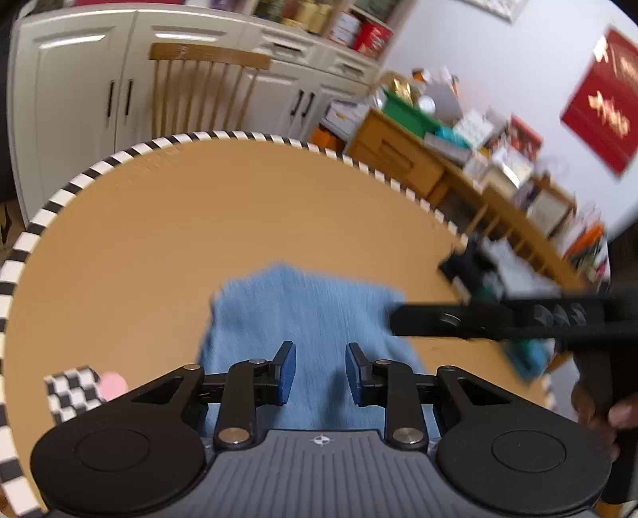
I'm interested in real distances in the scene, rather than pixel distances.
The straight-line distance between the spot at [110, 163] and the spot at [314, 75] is 1.155 m.
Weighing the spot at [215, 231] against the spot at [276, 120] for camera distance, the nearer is the spot at [215, 231].
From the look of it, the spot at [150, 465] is 0.046 m from the camera.
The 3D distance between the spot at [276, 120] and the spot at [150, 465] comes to 1.454 m.
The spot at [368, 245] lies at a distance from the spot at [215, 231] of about 0.246 m.
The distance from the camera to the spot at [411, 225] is 0.611 m.
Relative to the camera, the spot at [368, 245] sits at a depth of 0.489 m.
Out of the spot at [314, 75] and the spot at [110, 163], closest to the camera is the spot at [110, 163].
